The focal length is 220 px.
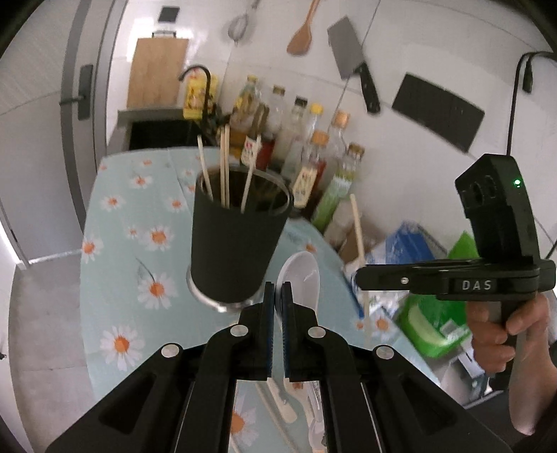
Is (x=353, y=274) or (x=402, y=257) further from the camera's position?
(x=353, y=274)

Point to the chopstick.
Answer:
(358, 235)

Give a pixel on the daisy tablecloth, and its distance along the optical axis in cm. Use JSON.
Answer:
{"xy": [111, 252], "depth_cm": 28.3}

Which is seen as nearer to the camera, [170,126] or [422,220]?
[422,220]

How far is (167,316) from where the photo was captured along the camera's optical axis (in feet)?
0.81

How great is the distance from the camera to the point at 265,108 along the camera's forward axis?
1.731 ft

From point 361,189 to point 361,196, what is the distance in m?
0.02

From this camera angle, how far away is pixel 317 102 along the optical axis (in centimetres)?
50.6

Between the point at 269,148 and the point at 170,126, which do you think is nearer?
the point at 269,148

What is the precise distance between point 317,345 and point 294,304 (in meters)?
0.03

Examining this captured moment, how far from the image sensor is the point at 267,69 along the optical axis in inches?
25.44

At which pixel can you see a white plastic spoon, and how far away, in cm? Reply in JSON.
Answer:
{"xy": [301, 277], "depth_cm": 13.7}

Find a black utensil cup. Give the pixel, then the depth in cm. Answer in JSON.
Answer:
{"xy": [239, 238], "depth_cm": 20.9}

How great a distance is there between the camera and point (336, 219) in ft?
1.41

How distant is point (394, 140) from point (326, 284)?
1.014 feet

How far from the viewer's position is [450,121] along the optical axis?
0.850 ft

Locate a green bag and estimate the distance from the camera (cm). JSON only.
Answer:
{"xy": [435, 317], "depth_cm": 28.5}

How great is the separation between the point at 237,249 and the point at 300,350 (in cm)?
15.6

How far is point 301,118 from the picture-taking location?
505 mm

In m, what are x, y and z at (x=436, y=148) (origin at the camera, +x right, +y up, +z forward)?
(0.280, 0.141, 0.299)

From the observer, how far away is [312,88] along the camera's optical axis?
0.51 m

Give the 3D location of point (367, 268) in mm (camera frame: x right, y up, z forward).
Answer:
(71, -33, 164)
